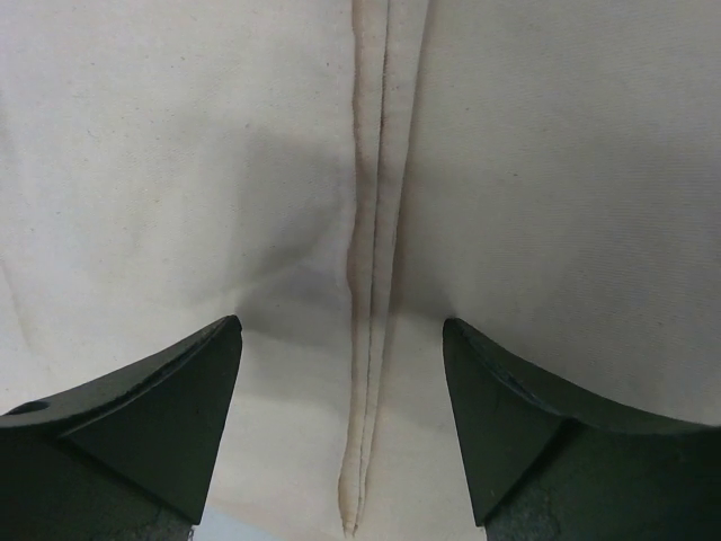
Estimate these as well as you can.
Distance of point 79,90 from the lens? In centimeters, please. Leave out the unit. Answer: 13.0
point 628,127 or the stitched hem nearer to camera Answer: point 628,127
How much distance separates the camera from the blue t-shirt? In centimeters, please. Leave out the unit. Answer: No blue t-shirt visible.
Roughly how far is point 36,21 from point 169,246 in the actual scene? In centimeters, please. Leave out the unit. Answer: 7.2
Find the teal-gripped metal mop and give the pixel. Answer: No teal-gripped metal mop visible.
